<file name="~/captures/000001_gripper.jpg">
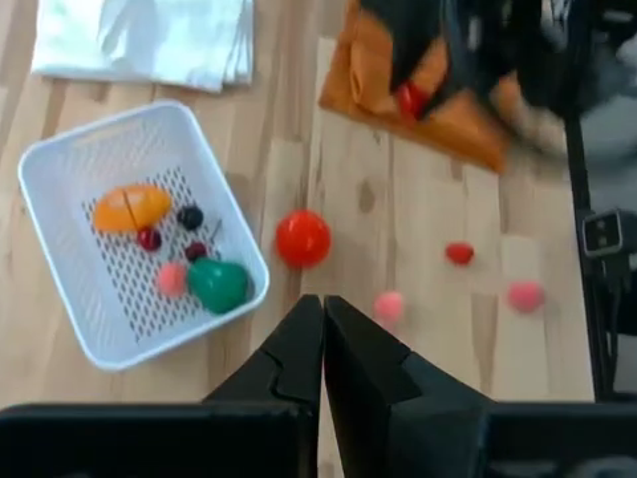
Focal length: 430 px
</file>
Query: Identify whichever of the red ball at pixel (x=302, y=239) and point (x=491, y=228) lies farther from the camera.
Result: point (x=491, y=228)
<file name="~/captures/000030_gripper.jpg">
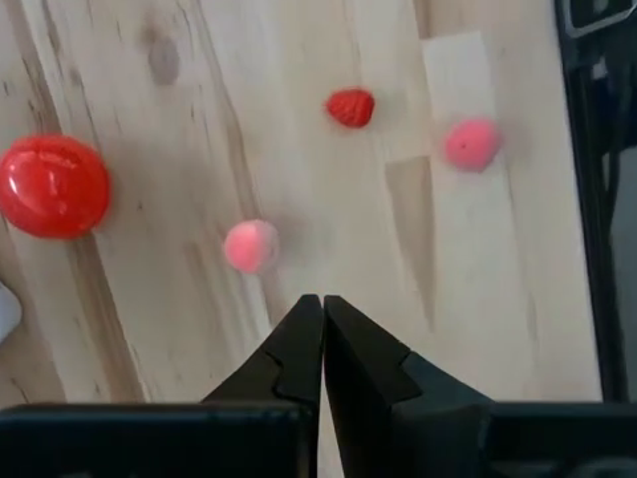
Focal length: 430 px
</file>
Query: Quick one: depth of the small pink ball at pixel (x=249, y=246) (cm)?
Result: about 23.7 cm
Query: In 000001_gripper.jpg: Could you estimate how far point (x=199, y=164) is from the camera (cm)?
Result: about 41.6 cm
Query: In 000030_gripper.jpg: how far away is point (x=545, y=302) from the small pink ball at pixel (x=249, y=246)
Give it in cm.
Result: about 21.6 cm
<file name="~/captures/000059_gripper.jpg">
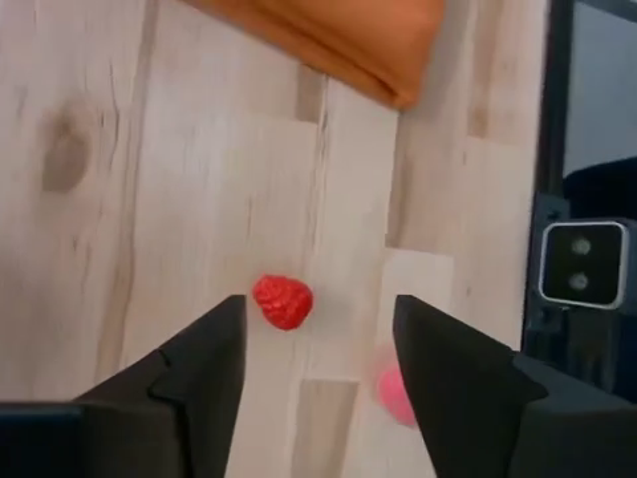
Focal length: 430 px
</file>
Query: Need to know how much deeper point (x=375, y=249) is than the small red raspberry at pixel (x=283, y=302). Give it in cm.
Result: about 3.5 cm
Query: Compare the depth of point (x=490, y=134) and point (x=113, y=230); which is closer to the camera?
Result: point (x=113, y=230)
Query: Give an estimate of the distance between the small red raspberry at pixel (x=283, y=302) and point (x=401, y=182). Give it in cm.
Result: about 9.3 cm
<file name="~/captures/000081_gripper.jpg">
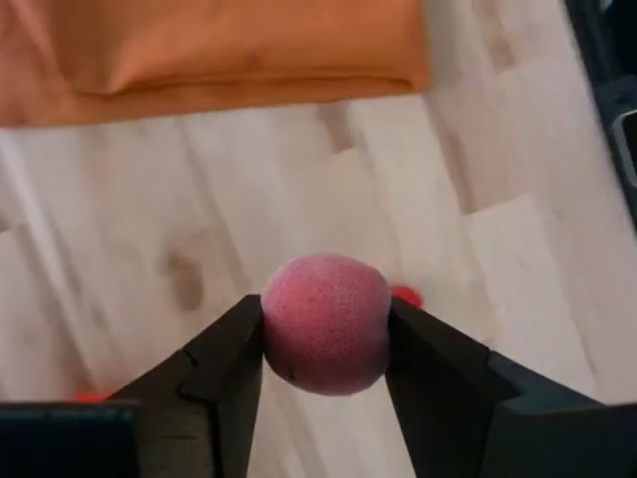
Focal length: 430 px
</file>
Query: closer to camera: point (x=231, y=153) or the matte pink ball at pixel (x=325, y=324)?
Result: the matte pink ball at pixel (x=325, y=324)
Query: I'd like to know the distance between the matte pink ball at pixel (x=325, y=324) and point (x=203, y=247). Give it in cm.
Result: about 14.9 cm
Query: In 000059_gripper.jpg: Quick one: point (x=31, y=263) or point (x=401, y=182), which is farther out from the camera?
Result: point (x=401, y=182)
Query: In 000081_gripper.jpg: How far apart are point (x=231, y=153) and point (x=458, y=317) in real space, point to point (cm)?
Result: about 15.4 cm
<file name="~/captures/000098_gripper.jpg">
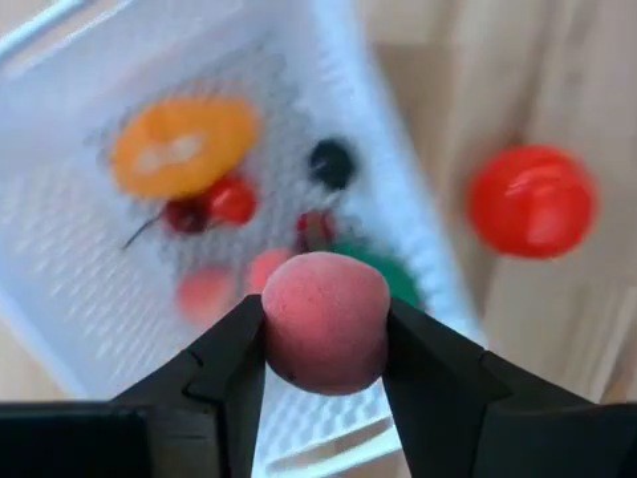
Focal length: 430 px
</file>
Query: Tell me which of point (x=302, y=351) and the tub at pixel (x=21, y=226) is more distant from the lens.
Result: the tub at pixel (x=21, y=226)
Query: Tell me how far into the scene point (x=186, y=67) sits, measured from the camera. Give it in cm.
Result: about 20.0 cm
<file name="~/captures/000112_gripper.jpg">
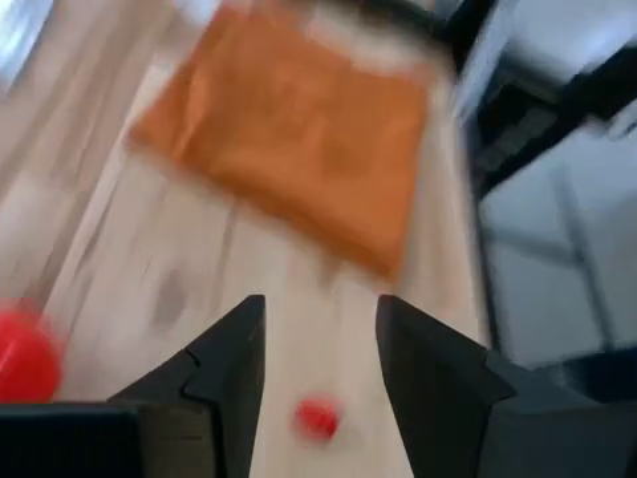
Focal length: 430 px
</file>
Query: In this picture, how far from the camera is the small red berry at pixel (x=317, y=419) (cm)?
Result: about 25.2 cm
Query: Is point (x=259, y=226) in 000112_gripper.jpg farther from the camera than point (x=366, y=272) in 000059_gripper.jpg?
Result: yep
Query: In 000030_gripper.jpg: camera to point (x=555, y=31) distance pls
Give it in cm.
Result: about 29.1 cm
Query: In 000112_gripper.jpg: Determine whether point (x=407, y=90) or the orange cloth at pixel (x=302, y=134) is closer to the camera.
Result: the orange cloth at pixel (x=302, y=134)
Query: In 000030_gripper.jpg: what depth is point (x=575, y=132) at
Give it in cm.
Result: about 30.2 cm
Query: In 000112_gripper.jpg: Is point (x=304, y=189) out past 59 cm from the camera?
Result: nope
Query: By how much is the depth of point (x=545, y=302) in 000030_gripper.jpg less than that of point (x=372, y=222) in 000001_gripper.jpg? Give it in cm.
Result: 15.0 cm
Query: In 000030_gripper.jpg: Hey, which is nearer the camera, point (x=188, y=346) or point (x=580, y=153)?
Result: point (x=188, y=346)
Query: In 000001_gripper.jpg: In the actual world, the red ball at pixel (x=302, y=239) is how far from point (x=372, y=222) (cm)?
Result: about 9.4 cm
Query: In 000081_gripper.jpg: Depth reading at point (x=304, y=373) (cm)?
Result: about 9.1 cm
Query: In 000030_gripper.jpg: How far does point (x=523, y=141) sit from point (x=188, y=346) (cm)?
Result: about 25.6 cm
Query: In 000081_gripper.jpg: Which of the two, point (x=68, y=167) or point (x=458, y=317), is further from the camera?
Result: point (x=458, y=317)
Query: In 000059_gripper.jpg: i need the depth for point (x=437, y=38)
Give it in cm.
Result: about 24.3 cm
